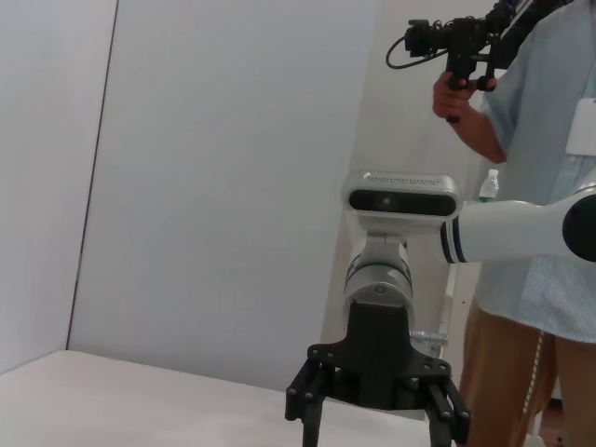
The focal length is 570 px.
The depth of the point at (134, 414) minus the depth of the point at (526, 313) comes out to -248 mm.
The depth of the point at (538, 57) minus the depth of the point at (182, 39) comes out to 156 mm.
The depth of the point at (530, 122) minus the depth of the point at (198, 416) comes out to 271 mm.
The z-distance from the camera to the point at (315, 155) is 836 mm.
